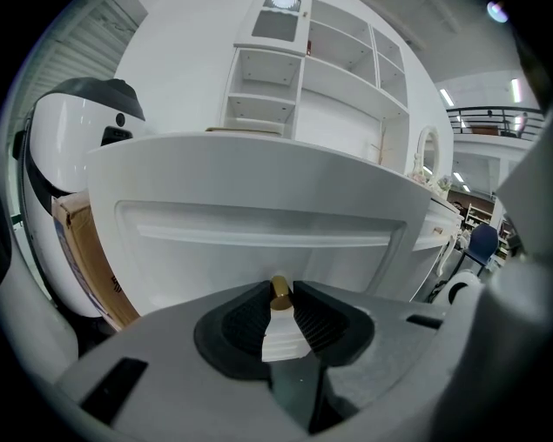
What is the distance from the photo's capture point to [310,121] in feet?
2.111

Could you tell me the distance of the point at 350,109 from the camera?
629 millimetres

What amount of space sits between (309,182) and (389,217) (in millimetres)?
95

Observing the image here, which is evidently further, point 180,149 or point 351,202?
point 351,202

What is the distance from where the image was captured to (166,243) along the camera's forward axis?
10.4 centimetres

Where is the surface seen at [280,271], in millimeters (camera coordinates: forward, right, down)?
(117, 4, 47)

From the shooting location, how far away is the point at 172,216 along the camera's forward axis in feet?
0.329

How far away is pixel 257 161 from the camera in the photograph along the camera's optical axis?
8.9 cm

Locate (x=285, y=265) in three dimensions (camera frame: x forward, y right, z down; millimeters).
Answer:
(116, 8, 41)

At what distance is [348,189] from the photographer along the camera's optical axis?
0.099 m

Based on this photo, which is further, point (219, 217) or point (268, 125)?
point (268, 125)

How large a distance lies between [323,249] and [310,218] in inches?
1.26

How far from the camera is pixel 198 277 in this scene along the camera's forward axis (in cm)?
11.4

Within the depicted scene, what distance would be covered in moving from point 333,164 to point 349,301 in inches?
3.73

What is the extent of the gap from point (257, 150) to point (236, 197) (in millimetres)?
37

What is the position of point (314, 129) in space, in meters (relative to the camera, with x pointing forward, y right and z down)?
(0.663, 0.224, -0.541)

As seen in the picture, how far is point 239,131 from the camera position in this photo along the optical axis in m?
0.236

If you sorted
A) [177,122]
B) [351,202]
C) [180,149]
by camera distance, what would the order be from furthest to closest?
[177,122] > [351,202] > [180,149]

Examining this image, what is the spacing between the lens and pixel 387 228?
116 millimetres

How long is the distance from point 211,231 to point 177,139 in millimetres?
79

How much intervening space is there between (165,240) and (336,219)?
0.160 metres

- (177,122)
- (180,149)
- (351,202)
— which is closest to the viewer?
(180,149)
